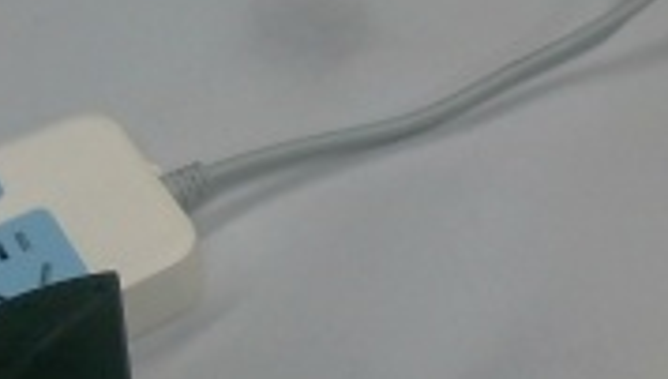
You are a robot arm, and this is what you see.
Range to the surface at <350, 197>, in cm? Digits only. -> 30.2
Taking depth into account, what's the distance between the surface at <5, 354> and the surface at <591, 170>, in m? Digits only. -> 0.275
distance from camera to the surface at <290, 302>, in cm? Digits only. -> 27.2
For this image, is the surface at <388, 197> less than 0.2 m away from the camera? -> no
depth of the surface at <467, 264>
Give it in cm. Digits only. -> 28.3
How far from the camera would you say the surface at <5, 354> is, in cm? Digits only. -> 7.4
